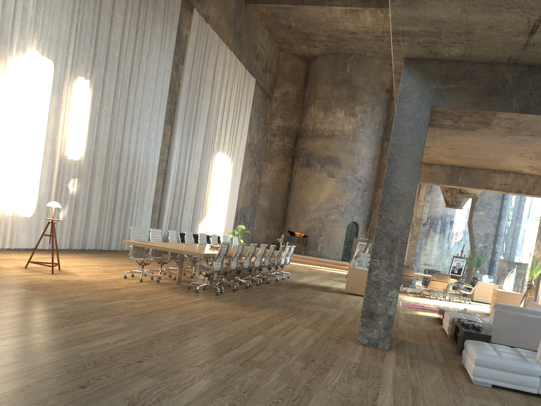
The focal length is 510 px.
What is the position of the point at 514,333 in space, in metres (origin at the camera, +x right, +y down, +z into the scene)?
(4.11, 2.20, 8.35)

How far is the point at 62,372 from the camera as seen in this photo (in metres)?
3.79

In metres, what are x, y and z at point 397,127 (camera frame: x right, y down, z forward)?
(1.68, -0.98, 6.88)

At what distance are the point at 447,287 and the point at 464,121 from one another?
407 inches

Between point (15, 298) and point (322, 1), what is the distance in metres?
20.0

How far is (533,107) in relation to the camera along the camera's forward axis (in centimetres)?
649

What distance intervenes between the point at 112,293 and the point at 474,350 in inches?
208

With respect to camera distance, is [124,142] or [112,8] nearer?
[112,8]

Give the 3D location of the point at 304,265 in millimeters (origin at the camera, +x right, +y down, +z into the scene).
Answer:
(1635, 2981, 23774)

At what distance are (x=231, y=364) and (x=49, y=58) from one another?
32.3 ft

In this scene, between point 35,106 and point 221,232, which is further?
point 221,232

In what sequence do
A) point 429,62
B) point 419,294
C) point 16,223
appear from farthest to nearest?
point 419,294, point 16,223, point 429,62

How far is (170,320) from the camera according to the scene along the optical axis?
21.2 ft

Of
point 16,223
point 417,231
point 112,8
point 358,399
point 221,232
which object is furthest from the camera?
point 221,232

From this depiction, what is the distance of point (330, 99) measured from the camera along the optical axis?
28897 millimetres

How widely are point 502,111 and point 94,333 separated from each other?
5.56m

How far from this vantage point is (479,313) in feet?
44.7

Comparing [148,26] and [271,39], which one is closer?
[148,26]

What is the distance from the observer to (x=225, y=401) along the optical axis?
370 cm

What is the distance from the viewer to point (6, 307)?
5.72 meters

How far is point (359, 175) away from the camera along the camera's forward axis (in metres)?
28.6

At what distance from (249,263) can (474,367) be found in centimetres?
677

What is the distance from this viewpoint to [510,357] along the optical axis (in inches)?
214
